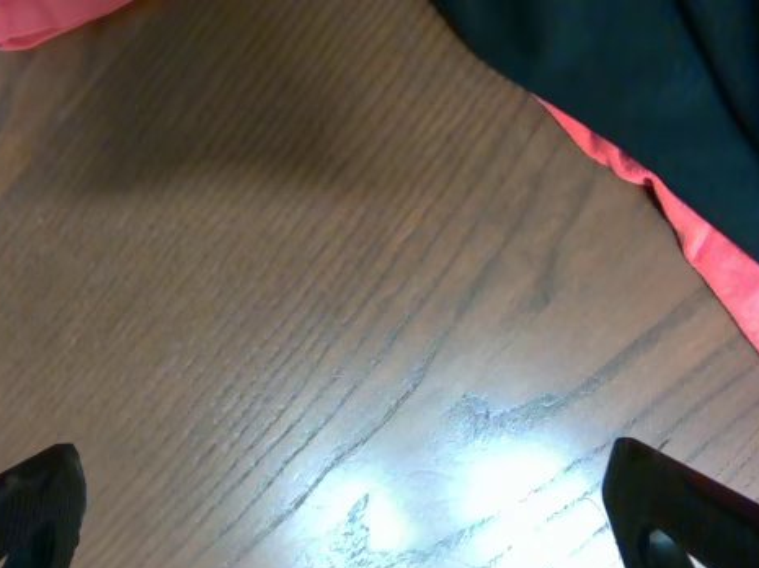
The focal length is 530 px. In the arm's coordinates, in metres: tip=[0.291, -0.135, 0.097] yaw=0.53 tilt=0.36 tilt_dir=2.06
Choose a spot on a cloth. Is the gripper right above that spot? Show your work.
Cloth: at (712, 82)
Spot straight below the gripper: (337, 363)
Error right in the image ≈ 0.129 m
Error up in the image ≈ 0.102 m
Image right, in the arm's axes = (cos(yaw), sin(yaw)) = (cos(0.53), sin(0.53)) = (0.863, 0.506)
Image up, in the arm's axes = (-sin(yaw), cos(yaw)) = (-0.506, 0.863)
Move = error right * image right + error up * image up = 0.129 * (0.863, 0.506) + 0.102 * (-0.506, 0.863) = (0.060, 0.153) m
New position = tip + move = (0.291, -0.135) + (0.060, 0.153) = (0.351, 0.018) m
Distance to move = sqrt(0.060^2 + 0.153^2) = 0.164 m
Lined up (within 0.02 m)? 0.164 >= 0.02, so no
